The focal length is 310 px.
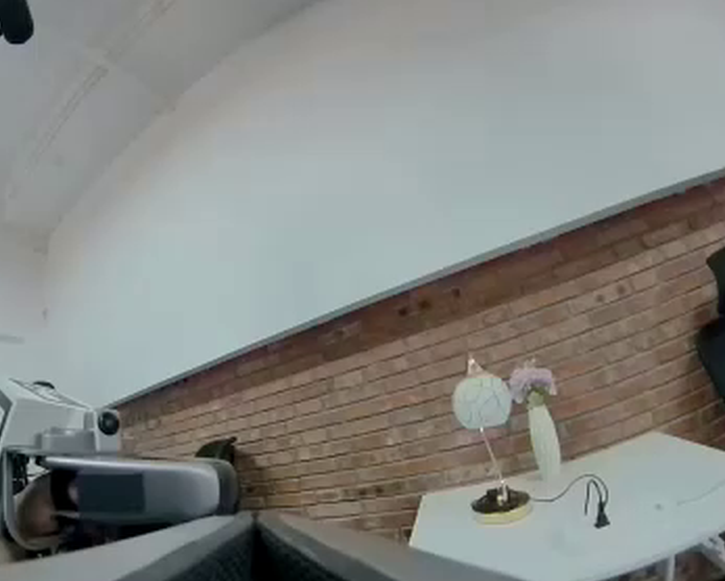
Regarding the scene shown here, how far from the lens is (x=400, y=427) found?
105.0 cm

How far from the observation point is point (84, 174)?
1660mm

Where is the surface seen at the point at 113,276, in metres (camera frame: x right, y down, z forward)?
(-1.372, -0.142, 1.436)

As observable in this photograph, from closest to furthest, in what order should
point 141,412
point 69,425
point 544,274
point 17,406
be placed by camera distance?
point 17,406, point 69,425, point 544,274, point 141,412

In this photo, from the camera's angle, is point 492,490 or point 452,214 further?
point 452,214

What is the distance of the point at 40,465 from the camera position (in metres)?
0.089

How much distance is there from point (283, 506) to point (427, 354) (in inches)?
32.28

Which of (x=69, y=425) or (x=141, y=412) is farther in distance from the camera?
(x=141, y=412)

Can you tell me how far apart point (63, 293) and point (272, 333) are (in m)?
1.812

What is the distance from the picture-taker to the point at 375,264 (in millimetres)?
1075

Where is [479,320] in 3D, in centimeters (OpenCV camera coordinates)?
(39.0, 9.1, 108.7)

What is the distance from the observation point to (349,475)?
1.038 m

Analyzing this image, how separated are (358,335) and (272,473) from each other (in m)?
0.660

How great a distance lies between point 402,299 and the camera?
1.167 metres

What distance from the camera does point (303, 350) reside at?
1208mm

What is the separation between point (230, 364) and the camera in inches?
49.93

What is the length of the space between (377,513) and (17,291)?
2.753 meters

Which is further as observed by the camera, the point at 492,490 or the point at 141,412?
the point at 141,412

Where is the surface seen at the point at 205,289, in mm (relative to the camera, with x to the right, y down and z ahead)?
(-650, -24, 1230)

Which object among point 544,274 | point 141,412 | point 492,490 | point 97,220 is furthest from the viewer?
point 97,220

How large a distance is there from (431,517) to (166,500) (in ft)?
2.966

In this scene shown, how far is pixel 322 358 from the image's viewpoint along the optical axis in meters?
1.180

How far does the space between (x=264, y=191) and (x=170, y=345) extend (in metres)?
0.799
